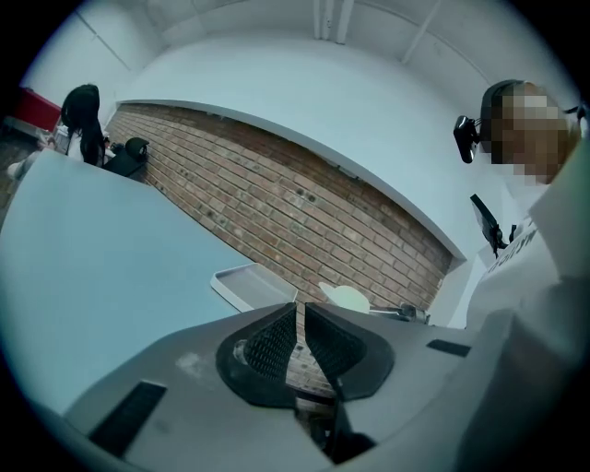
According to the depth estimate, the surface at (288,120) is 59.4cm from the camera.
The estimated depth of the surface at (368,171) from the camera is 58.5cm.
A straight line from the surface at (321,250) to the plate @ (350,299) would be 46.3cm long.
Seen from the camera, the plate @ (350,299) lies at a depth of 25.5cm.
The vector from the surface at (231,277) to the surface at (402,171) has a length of 89.6cm.
